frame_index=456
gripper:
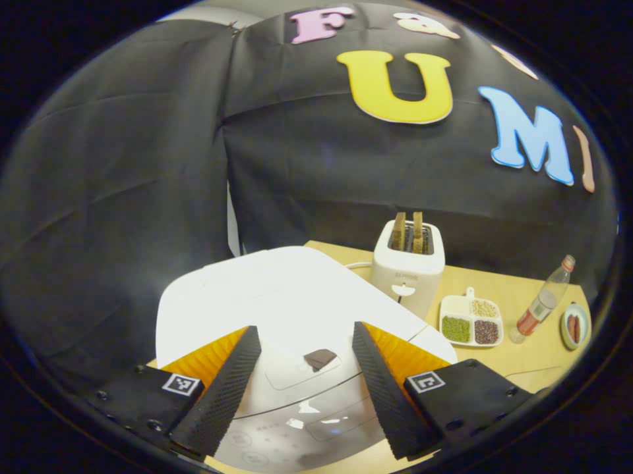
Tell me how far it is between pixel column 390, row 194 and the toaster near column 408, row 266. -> 361 millimetres
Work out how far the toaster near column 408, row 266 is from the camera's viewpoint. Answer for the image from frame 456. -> 293 millimetres
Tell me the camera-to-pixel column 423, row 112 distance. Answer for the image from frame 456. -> 424 millimetres
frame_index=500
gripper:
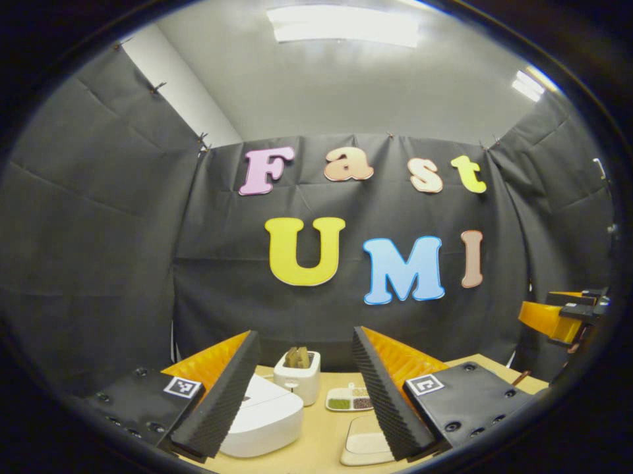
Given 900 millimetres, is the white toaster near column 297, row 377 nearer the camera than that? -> yep
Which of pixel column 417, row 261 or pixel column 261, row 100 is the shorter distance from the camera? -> pixel column 417, row 261
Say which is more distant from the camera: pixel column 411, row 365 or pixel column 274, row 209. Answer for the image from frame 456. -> pixel column 274, row 209
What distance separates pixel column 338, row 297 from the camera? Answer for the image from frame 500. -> 841 millimetres
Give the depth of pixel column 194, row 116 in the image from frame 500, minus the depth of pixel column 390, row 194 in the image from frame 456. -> 1097 millimetres
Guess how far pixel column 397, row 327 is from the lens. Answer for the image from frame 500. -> 781 millimetres
